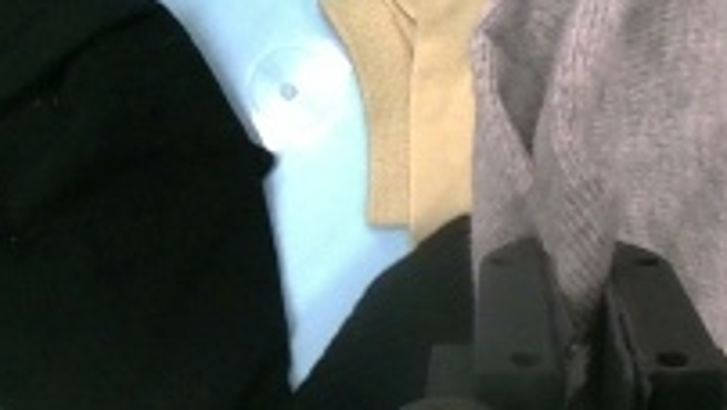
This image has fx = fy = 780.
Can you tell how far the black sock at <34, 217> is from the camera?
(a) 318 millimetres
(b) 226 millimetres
(b) 226 millimetres
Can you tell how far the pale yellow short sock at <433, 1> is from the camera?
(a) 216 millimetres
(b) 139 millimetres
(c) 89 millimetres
(a) 216 millimetres
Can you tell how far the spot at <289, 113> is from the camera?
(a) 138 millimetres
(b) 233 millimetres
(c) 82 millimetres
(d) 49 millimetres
(b) 233 millimetres
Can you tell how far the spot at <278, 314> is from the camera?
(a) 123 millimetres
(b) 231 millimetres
(b) 231 millimetres
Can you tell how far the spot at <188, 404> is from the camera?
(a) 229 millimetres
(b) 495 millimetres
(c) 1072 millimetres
(a) 229 millimetres
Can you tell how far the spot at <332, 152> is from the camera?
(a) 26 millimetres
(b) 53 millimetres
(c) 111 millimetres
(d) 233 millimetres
(d) 233 millimetres
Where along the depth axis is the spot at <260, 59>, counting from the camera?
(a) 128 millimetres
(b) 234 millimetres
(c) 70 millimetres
(b) 234 millimetres
